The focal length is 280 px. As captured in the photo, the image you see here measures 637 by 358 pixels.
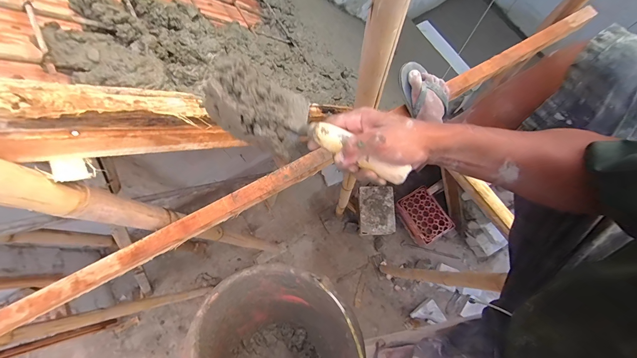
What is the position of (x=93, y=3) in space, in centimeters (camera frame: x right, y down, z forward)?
(-42.5, -33.1, 52.4)

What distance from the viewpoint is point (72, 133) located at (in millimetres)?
419

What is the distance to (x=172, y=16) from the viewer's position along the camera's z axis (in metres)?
0.63

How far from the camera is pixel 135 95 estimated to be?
0.45 m

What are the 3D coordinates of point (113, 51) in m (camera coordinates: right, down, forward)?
(-0.356, -0.221, 0.484)

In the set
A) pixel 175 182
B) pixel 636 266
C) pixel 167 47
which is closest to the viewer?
pixel 636 266

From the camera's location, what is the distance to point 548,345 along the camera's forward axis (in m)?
0.27

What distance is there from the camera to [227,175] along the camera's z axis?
8.187ft

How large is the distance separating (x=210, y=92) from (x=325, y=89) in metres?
0.57

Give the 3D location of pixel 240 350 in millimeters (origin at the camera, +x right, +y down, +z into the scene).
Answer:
(-175, 383, 620)

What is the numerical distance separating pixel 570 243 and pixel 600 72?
24.3cm

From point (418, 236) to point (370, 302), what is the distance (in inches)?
30.12

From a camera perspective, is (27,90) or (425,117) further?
(425,117)

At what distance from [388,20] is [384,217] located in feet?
7.37

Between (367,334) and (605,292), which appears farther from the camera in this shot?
(367,334)

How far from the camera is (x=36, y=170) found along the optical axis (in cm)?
42.4

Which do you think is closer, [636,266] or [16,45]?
[636,266]

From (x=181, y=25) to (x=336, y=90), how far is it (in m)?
0.53

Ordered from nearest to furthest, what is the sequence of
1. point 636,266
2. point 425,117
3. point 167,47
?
1. point 636,266
2. point 167,47
3. point 425,117

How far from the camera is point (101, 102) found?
0.42m

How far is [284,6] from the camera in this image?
1.16 metres

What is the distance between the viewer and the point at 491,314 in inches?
19.22

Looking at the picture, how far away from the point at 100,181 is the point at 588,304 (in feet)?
4.49
